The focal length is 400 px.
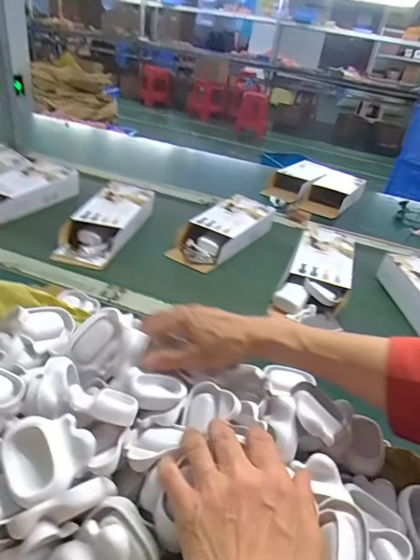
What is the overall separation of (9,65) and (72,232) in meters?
2.177

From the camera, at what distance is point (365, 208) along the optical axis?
3.338 ft

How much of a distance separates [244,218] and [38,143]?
4.836 ft

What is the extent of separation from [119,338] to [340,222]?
0.777 meters

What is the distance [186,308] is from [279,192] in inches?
26.01

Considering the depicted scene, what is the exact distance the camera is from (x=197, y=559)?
0.242m

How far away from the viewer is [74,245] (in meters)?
0.717

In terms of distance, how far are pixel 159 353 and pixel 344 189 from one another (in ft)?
3.020

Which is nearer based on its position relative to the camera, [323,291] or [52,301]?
[52,301]

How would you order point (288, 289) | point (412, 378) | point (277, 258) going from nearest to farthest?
point (412, 378) < point (288, 289) < point (277, 258)

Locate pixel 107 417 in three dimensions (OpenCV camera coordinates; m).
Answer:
(-0.083, 0.111, 0.322)

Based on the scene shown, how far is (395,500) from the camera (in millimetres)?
367

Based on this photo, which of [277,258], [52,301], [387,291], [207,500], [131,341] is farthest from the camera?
[277,258]

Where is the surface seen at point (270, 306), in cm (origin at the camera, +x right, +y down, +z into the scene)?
(9.7, 4.2, 64.3)

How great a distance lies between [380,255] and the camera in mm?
835

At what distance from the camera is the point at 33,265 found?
64.8 cm

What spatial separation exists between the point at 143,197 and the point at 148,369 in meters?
0.469

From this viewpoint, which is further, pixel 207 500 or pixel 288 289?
pixel 288 289

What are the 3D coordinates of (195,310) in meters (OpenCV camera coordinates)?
(-0.016, 0.032, 0.422)

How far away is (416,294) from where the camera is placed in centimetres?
65.5

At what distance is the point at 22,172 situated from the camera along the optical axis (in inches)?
32.60

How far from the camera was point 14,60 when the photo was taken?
2367mm
